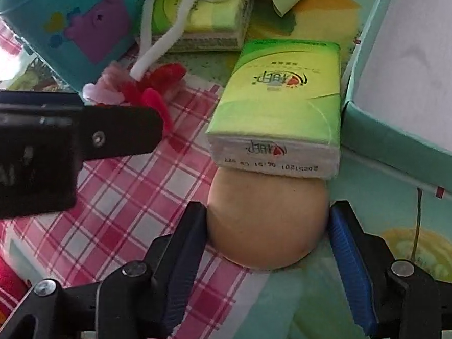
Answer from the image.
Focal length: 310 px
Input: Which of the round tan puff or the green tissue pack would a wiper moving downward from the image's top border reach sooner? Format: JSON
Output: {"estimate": "the green tissue pack"}
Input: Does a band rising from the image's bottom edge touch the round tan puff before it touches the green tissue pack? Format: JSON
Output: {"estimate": "yes"}
